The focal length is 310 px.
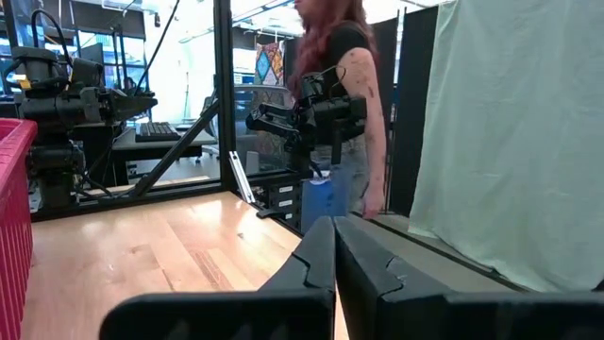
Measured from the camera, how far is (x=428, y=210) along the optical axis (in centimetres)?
270.2

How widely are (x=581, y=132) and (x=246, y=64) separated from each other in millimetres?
3636

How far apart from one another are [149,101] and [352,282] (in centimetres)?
61.0

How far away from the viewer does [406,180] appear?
297.7cm

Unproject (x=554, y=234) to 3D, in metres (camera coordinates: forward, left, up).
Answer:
(1.913, -1.583, -0.391)

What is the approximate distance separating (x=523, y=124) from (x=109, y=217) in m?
2.337

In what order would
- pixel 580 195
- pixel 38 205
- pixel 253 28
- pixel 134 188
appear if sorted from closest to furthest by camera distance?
pixel 38 205, pixel 134 188, pixel 580 195, pixel 253 28

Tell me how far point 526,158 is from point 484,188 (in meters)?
0.354

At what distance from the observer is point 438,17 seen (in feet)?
7.935

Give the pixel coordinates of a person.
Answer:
(344, 86)

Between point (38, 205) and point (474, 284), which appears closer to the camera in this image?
point (38, 205)

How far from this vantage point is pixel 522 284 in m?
2.088

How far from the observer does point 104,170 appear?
1011mm

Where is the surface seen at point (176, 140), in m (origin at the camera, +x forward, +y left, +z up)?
(1.331, 0.562, 0.143)

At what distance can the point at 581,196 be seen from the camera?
1779 mm

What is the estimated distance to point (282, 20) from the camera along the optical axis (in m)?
4.393

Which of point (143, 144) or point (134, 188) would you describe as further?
point (143, 144)

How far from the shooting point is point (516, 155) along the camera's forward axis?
2046mm
